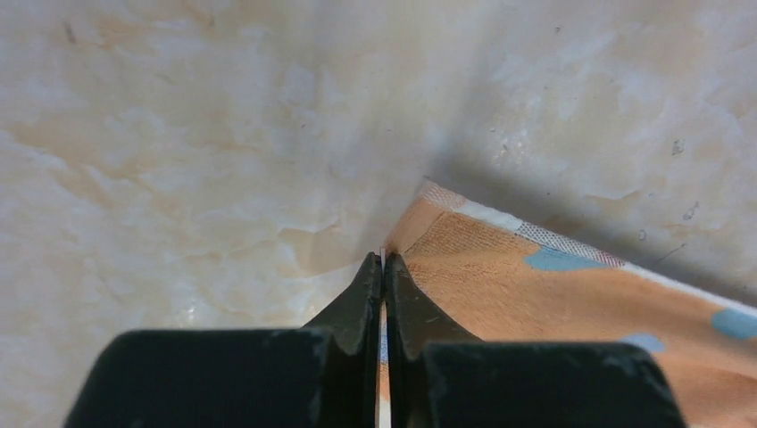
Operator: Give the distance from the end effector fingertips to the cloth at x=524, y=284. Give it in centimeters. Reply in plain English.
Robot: The gap from the gripper tips to the cloth at x=524, y=284 is around 9 centimeters.
